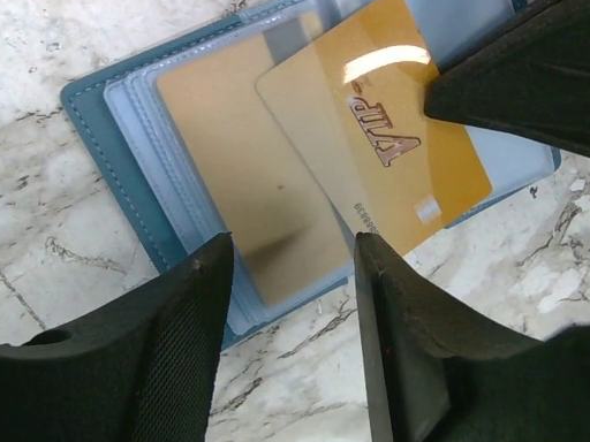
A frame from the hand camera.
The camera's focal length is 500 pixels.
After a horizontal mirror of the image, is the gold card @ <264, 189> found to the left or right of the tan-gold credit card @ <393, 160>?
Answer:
right
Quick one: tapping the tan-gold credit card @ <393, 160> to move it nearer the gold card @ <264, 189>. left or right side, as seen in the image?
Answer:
right
